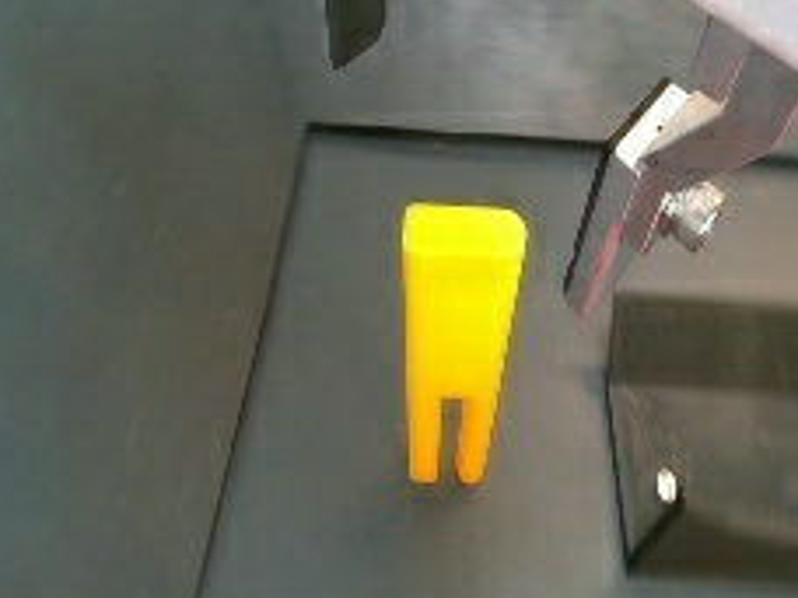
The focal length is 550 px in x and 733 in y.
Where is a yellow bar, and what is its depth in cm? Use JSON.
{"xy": [463, 267], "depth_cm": 17.6}
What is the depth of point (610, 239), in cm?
11.3
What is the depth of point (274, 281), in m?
0.35
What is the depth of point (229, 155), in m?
0.34
